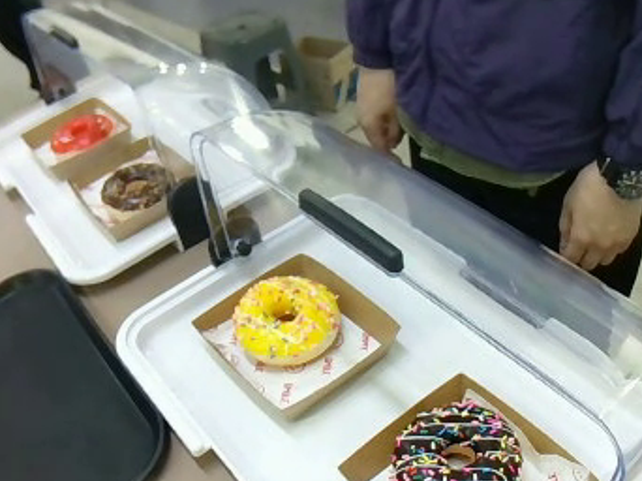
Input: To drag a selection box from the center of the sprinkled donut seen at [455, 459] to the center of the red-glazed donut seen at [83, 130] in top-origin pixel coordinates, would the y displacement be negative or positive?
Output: negative
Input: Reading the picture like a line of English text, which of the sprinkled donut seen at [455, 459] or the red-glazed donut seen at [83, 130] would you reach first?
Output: the red-glazed donut
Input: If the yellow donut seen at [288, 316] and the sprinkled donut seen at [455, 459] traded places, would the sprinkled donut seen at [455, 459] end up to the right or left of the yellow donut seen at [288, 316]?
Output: left
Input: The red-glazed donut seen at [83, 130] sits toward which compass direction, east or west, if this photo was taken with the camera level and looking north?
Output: west
